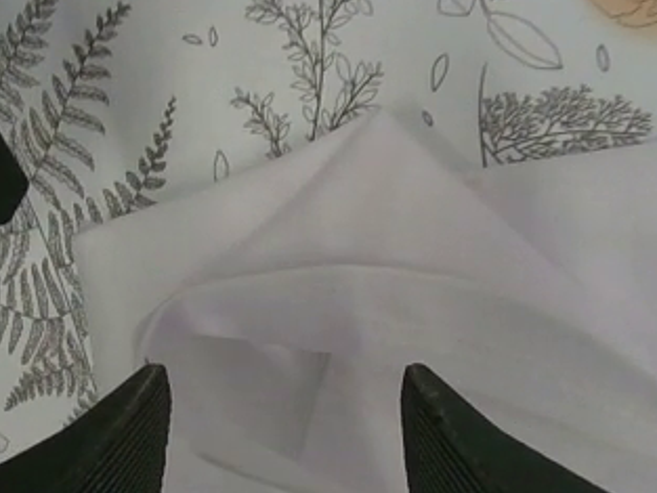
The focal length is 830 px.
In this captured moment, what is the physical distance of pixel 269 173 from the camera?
20.6 cm

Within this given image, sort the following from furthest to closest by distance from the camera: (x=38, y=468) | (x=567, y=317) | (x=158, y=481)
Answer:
(x=567, y=317), (x=158, y=481), (x=38, y=468)

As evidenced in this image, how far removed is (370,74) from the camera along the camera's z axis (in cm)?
20.4

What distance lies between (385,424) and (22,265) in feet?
0.35

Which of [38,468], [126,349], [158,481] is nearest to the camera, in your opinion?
[38,468]

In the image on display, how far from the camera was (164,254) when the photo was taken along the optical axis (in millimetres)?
212

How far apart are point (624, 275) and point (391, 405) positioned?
0.06 metres

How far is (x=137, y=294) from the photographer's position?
21.3 centimetres

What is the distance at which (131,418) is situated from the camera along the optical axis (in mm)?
112

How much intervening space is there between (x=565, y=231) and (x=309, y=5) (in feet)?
0.27

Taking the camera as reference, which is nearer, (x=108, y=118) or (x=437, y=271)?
(x=437, y=271)

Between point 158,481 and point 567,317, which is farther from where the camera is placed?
point 567,317

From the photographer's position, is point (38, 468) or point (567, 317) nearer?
point (38, 468)

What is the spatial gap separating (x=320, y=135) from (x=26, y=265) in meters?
0.09

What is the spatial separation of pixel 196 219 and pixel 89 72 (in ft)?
0.17

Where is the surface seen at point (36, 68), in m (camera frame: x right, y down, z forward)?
(-0.079, -0.048, 0.221)

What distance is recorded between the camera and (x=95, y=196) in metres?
0.22

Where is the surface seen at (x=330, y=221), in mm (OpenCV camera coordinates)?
(0, -6, 201)

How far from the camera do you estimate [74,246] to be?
0.715ft

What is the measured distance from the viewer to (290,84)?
0.680 feet

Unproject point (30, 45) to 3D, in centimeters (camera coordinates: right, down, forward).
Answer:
(-8.1, -5.5, 22.1)

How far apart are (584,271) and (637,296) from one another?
13 mm

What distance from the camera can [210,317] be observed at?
0.21 metres
